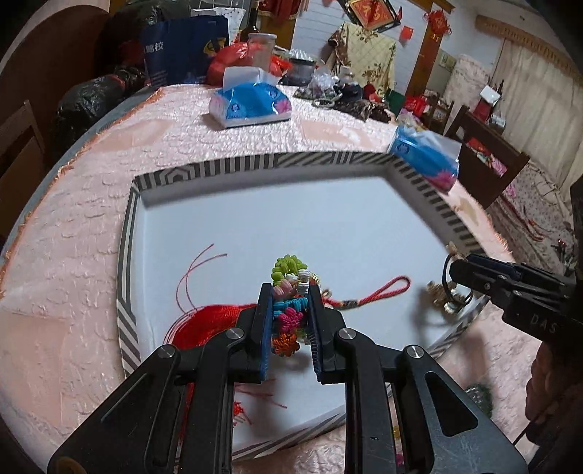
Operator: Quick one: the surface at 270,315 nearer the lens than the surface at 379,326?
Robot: Yes.
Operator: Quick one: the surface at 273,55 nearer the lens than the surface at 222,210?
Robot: No.
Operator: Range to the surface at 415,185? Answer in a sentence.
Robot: The surface at 415,185 appears at a camera distance of 0.261 meters.
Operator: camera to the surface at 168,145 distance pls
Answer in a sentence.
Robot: The camera's distance to the surface at 168,145 comes out to 0.278 meters.
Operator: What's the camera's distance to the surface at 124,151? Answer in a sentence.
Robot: By my estimate, the surface at 124,151 is 0.260 meters from the camera.
